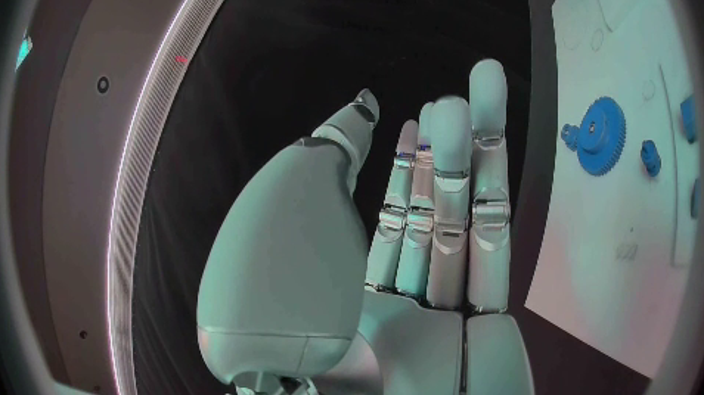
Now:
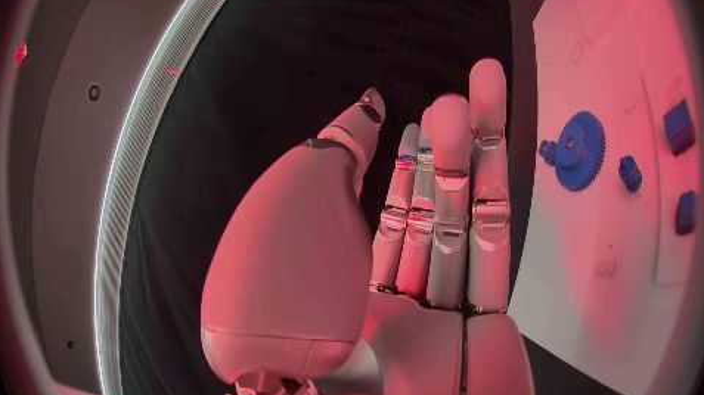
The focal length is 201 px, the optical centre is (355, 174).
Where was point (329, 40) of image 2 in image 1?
[340, 22]
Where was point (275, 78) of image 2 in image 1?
[285, 62]
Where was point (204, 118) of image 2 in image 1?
[213, 104]
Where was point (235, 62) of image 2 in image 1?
[244, 47]
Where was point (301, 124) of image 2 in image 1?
[312, 107]
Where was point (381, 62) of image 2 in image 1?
[394, 44]
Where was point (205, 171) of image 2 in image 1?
[216, 157]
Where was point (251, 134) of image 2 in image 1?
[262, 119]
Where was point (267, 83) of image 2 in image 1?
[277, 66]
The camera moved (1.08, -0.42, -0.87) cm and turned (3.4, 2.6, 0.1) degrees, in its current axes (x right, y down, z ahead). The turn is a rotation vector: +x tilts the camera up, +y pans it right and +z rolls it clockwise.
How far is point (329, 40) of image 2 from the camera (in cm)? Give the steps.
Same point in image 1: (340, 22)
Lens distortion: too large to triangulate
Estimated depth: about 71.1 cm
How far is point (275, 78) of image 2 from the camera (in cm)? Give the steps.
Same point in image 1: (285, 62)
Lens distortion: too large to triangulate
Estimated depth: about 72.5 cm
